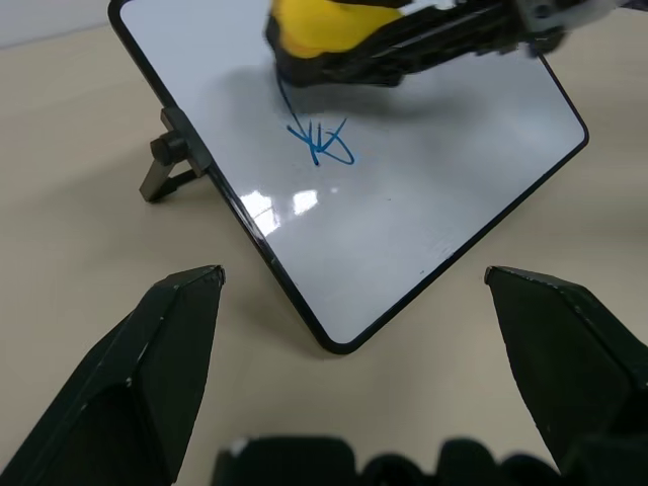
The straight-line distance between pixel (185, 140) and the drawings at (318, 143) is 7 cm.
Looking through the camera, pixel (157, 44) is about 18 cm away.
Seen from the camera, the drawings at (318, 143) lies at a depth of 21 cm.
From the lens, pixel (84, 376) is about 6 cm away.
